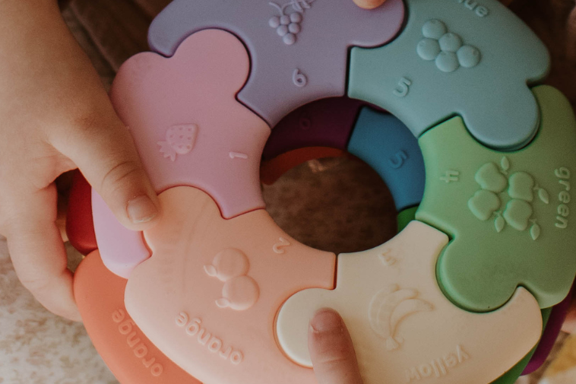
Query: Please report the distance between the lens and the cream puzzle piece at [412, 325].
Result: The camera is 29.7 centimetres from the cream puzzle piece at [412, 325].
Query: The green puzzle piece at [507, 209] — depth?
Result: 30.9 centimetres, roughly.
